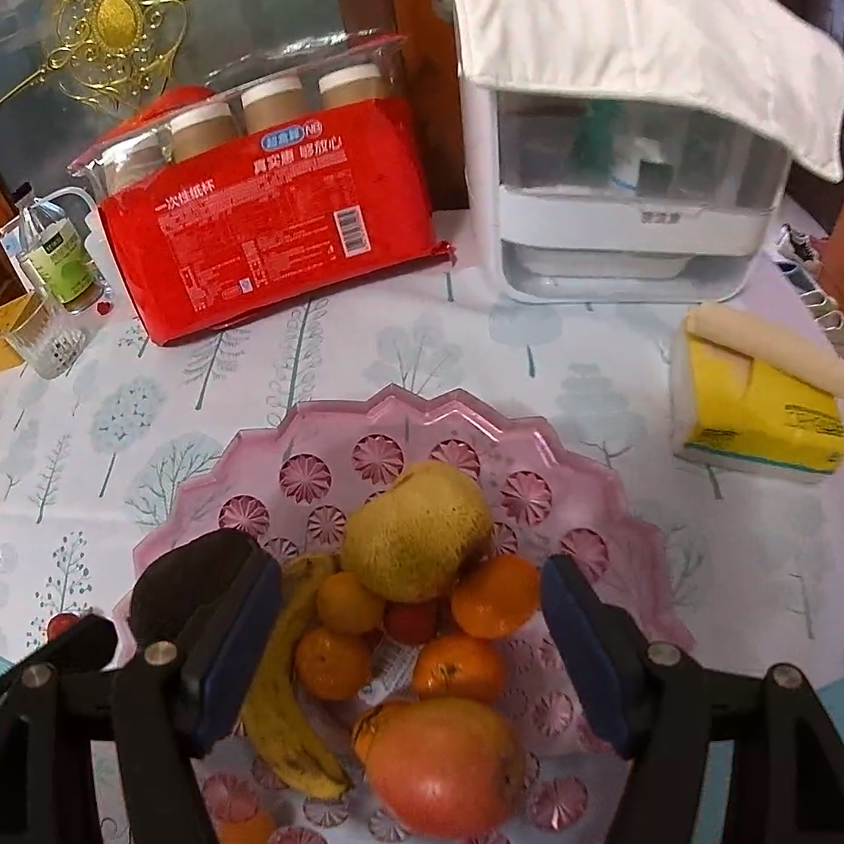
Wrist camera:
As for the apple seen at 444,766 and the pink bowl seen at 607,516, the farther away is the pink bowl.
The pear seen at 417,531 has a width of 68 millimeters.
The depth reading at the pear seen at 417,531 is 192 millimeters.
